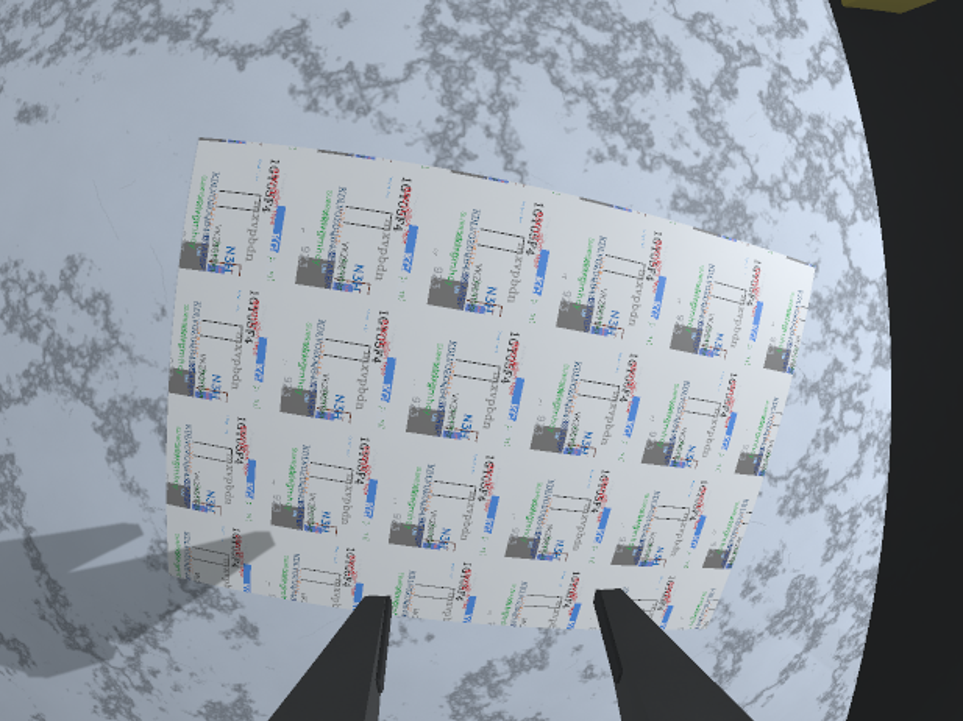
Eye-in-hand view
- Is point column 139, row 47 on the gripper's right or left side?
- left
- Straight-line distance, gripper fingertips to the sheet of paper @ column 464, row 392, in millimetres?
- approximately 108 millimeters
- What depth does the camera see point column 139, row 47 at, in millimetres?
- approximately 199 millimeters
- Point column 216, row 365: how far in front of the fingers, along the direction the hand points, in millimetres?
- approximately 101 millimeters
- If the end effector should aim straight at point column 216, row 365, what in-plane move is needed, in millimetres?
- left by 114 millimeters, up by 31 millimeters
